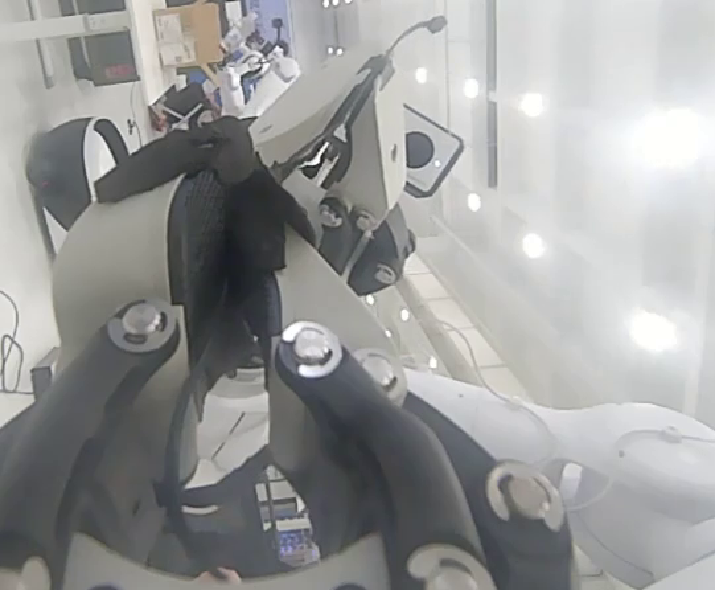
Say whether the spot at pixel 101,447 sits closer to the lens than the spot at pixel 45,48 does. Yes.
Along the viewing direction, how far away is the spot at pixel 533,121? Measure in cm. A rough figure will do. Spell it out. Five hundred sixty-three centimetres.
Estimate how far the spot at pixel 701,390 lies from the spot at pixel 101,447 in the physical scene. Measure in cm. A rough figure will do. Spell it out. Five hundred thirty-six centimetres.
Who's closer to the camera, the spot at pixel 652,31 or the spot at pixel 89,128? The spot at pixel 89,128.
